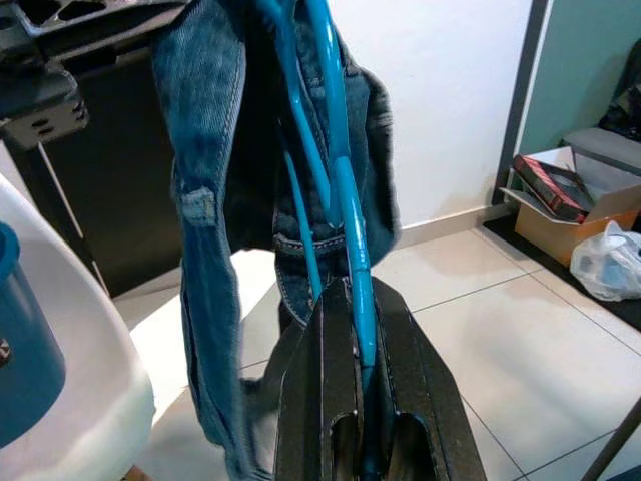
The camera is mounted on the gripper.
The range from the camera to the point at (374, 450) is 0.07 m.
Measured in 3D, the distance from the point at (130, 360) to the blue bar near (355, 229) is 0.76 m.
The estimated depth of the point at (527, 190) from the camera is 1.31 m.
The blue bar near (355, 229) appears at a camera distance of 0.09 m.
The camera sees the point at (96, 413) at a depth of 0.68 m.
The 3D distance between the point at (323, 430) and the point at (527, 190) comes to 1.42 m.
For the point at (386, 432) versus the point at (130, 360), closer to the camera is the point at (386, 432).
